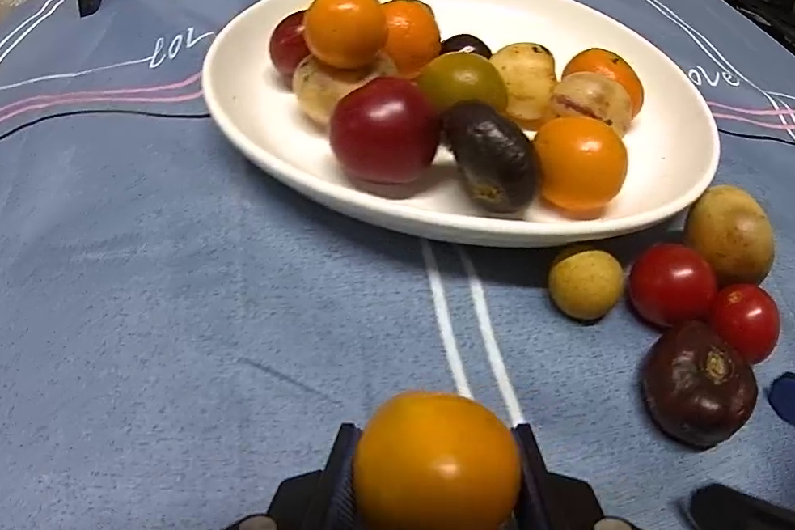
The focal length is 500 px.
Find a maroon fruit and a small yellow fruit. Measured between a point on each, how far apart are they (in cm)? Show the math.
Maroon fruit: at (385, 130), depth ≈ 16.4 cm
Small yellow fruit: at (587, 280), depth ≈ 15.7 cm
Difference across the image ≈ 8.5 cm
Depth difference = 16.4 - 15.7 = 0.7 cm
Total distance = √(difference across the image² + depth difference²) = √(8.5² + 0.7²) = 8.5 cm
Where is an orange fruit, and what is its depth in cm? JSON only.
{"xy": [344, 27], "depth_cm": 16.6}
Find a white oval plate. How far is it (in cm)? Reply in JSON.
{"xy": [673, 141], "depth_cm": 22.2}
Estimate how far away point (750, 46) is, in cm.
38.8
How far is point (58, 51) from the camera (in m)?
0.26
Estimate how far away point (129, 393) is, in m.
0.13
